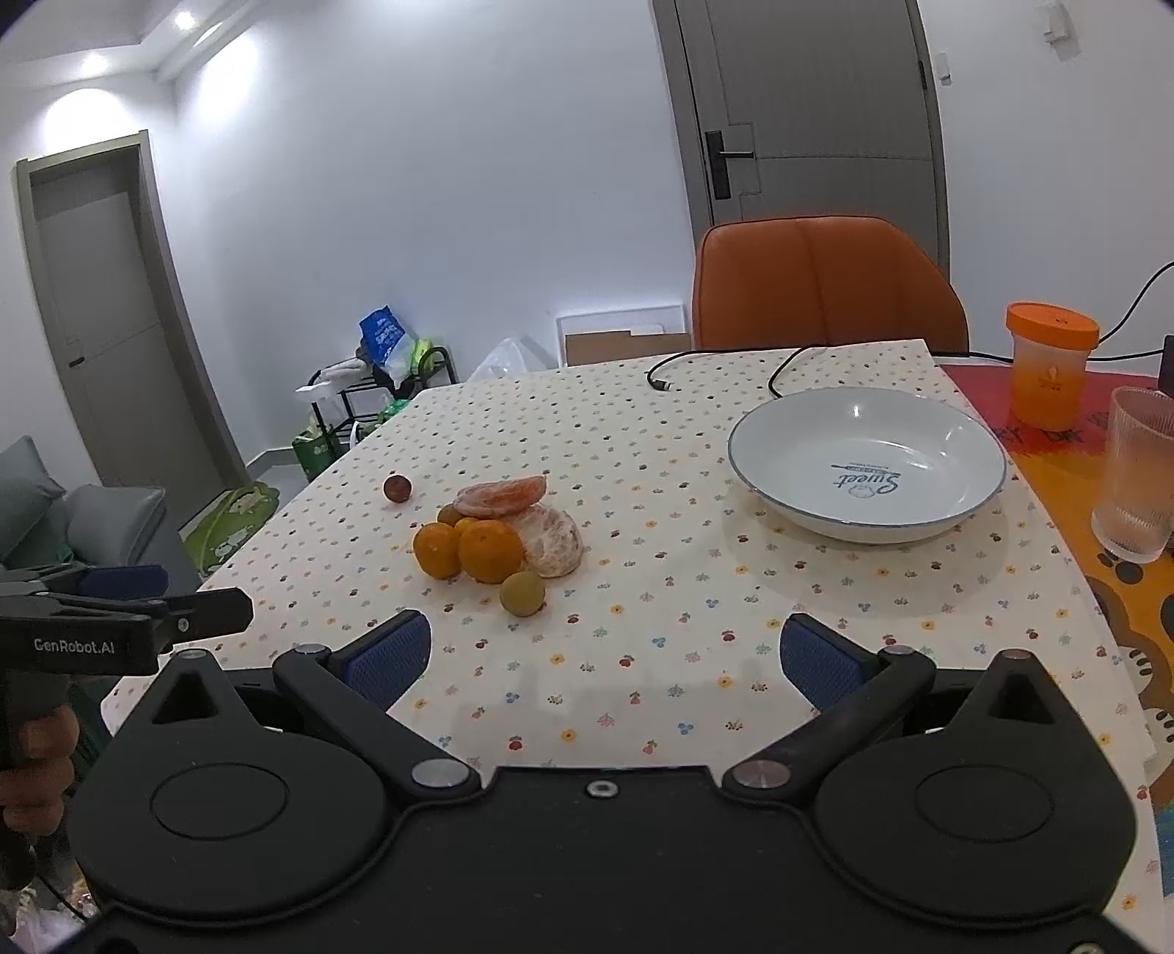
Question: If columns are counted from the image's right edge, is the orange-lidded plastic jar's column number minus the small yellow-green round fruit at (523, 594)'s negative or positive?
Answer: Negative.

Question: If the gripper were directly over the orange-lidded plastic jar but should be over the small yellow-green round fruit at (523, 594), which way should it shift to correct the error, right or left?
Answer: Left.

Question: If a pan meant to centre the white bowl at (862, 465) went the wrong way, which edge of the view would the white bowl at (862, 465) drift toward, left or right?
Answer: Right.

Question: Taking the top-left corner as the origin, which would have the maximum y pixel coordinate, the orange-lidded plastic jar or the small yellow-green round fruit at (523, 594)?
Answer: The small yellow-green round fruit.

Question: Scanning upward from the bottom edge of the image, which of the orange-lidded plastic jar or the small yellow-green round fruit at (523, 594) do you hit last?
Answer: The orange-lidded plastic jar.

